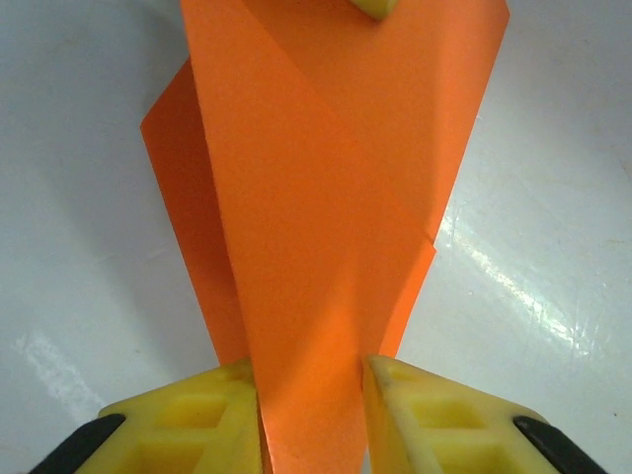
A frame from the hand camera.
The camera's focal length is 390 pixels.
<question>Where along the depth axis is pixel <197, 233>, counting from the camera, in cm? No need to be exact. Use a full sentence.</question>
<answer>In camera coordinates, pixel <197, 233> has a depth of 11 cm.</answer>
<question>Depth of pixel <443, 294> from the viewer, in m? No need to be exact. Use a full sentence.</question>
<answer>The depth of pixel <443, 294> is 0.11 m.</answer>
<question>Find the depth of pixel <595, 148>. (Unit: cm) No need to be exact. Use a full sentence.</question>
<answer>Pixel <595, 148> is at a depth of 13 cm.</answer>
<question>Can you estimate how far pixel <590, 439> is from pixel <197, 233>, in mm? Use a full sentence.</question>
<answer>The straight-line distance between pixel <197, 233> and pixel <590, 439> is 123 mm.</answer>
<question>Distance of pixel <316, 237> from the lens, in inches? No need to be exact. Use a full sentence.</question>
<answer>From where the picture was taken, pixel <316, 237> is about 3 in away.</answer>
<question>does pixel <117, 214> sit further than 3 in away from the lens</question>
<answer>Yes</answer>
